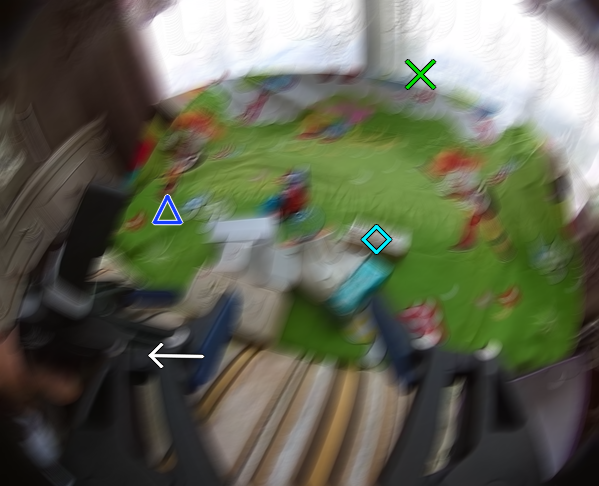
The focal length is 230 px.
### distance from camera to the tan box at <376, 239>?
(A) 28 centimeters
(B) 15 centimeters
A

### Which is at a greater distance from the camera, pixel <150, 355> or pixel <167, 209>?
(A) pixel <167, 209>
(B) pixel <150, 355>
A

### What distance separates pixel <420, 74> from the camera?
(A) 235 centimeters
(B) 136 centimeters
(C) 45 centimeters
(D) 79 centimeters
C

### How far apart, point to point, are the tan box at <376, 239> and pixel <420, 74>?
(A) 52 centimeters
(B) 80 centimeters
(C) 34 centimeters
A

